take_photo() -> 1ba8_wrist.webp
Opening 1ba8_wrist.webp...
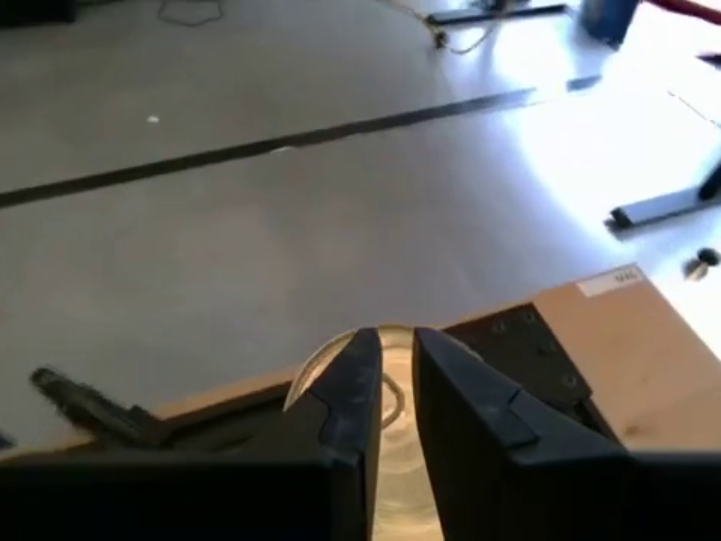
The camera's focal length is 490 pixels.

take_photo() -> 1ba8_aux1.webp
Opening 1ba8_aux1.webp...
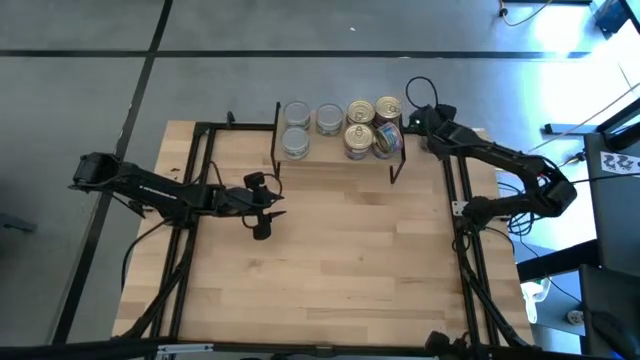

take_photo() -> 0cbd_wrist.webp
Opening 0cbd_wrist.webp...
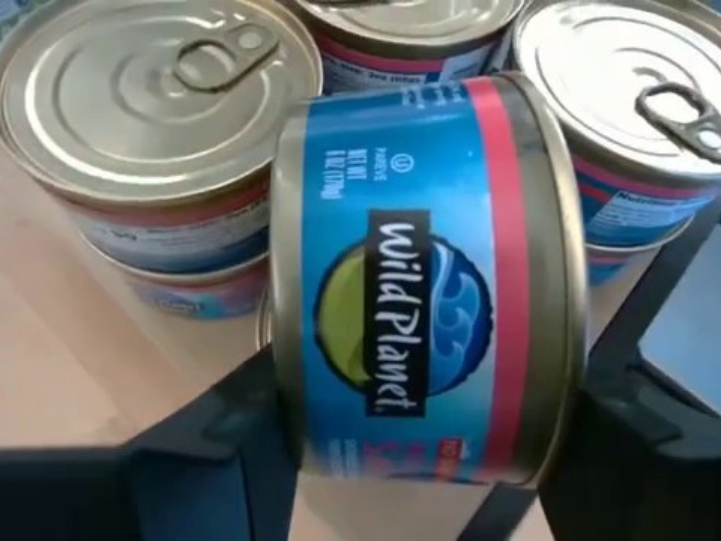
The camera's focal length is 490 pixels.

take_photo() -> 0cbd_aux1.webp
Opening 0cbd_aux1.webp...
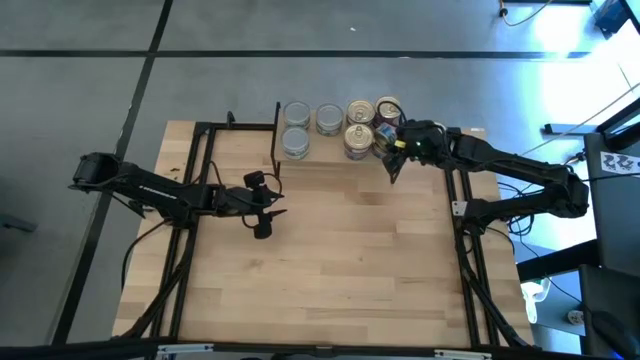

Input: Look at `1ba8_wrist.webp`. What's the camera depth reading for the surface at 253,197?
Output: 1.50 m
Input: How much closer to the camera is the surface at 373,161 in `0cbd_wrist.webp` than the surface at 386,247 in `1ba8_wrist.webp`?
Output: 1.35 m
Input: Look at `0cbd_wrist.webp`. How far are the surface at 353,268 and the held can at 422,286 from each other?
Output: 0.01 m
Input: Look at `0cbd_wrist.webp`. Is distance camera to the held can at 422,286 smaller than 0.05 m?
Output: No
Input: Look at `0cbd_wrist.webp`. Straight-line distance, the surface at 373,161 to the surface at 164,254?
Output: 0.09 m
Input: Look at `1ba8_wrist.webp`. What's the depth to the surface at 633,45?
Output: 2.28 m
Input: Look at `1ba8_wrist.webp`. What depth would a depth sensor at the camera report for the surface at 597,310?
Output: 0.32 m
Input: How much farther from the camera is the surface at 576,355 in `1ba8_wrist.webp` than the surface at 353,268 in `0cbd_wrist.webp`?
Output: 0.23 m
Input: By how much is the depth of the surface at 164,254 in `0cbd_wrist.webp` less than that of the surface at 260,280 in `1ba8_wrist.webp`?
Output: 1.18 m
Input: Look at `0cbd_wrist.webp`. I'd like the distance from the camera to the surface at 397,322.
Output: 0.07 m
